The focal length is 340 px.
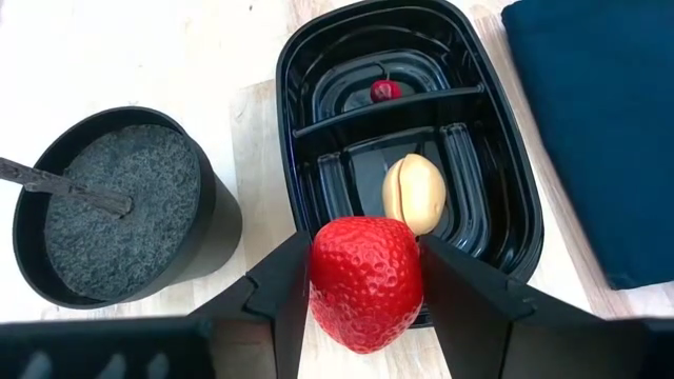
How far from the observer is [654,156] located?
23.4 cm

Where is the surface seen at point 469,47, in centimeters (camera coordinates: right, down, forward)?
(9.4, -10.5, 24.7)

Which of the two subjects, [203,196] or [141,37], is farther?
[141,37]

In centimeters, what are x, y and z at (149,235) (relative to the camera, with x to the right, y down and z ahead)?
(-11.1, 2.5, 19.7)

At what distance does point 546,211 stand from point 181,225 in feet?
0.81

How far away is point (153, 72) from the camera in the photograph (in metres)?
0.35

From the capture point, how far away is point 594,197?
0.767 ft

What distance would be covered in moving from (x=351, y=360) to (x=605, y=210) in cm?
20.3

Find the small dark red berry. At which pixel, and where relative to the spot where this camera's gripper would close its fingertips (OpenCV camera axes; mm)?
(387, 91), offset (28, -101, 164)

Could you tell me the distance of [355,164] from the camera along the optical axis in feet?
0.92

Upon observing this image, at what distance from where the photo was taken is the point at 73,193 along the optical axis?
17.3 centimetres

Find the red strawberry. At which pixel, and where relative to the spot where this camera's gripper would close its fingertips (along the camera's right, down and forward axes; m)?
[365,278], offset (-0.003, 0.003, -0.021)

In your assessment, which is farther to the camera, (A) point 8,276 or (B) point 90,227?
(A) point 8,276

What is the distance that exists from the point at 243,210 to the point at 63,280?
0.13 metres

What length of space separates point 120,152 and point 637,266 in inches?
13.37

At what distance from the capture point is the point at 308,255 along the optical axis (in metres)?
0.09

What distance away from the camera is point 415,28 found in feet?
0.92

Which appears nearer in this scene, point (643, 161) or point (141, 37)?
point (643, 161)

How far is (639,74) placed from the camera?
25.4 centimetres
